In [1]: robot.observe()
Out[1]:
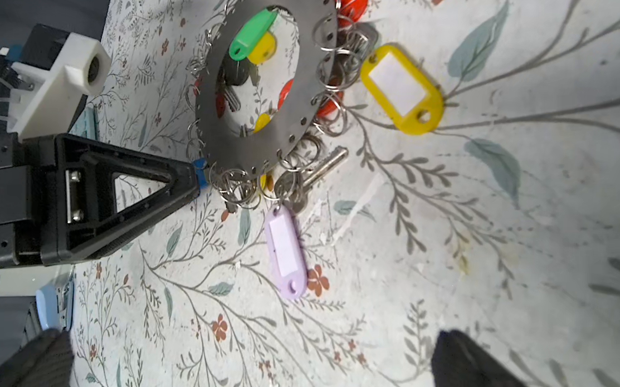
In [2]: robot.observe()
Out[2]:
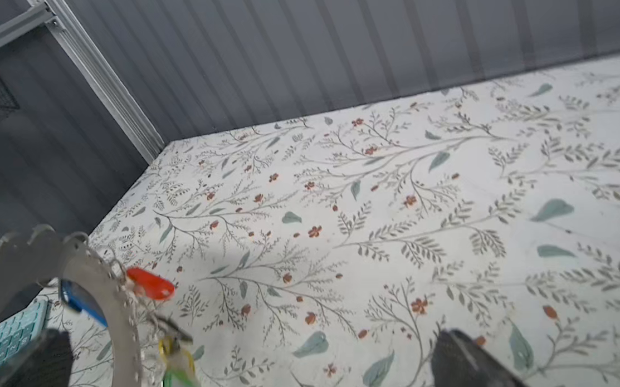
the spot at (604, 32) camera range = 45.6 cm
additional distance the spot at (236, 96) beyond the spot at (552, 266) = 39.2 cm
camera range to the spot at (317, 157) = 54.8 cm
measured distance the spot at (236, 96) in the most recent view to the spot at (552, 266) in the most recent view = 55.6 cm
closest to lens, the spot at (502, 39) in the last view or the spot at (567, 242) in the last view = The spot at (567, 242) in the last view
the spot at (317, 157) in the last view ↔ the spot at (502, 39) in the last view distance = 27.3 cm
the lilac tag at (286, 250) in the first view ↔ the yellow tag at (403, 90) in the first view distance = 9.9 cm
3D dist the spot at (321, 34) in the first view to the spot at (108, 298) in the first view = 33.6 cm
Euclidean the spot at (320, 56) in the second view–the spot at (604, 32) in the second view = 34.0 cm
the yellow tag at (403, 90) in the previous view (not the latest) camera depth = 17.2 cm
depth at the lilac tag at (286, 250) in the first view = 21.2 cm
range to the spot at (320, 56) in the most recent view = 58.8 cm
